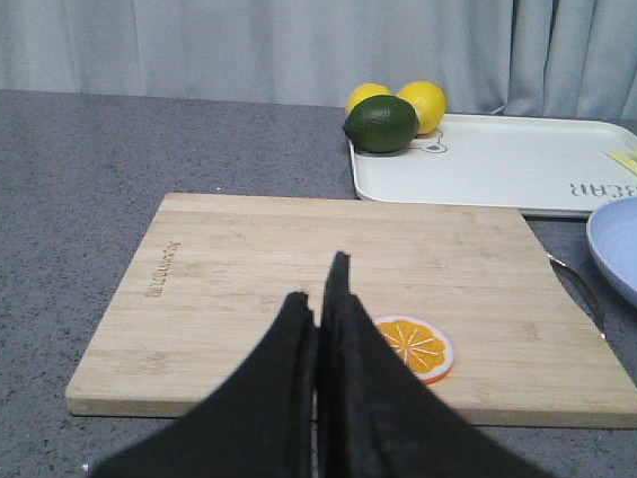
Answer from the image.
farthest of the surface at (1, 129) and the surface at (111, 409) = The surface at (1, 129).
the surface at (177, 422) z-depth = 7 centimeters.
the surface at (320, 283) camera depth = 41 centimeters.
